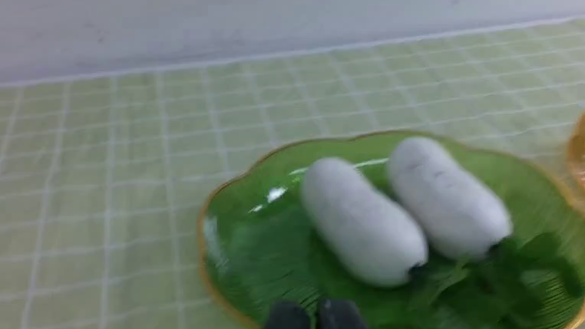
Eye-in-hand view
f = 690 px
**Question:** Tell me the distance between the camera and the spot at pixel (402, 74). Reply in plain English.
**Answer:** Along the camera's viewing axis, the spot at pixel (402, 74) is 72.2 cm out.

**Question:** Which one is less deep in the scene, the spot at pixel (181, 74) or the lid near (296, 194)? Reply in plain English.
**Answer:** This photo doesn't show any lid.

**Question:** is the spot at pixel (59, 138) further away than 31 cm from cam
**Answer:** Yes

